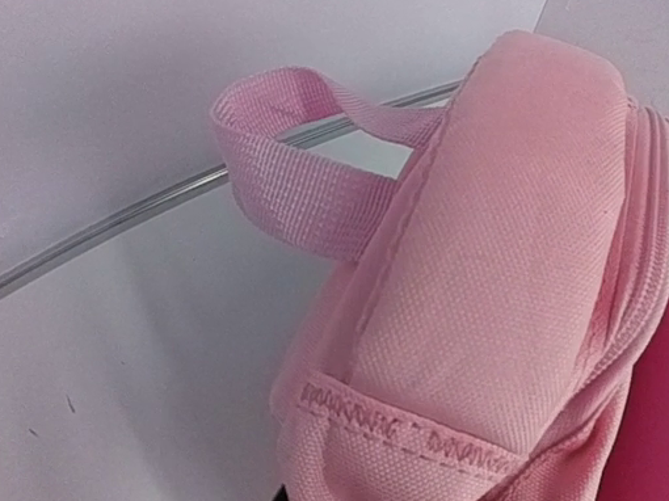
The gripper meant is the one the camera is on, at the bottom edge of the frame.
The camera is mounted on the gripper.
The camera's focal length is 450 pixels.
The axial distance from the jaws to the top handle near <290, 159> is 5 centimeters.
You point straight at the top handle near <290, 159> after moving 2 centimeters left and 7 centimeters up.
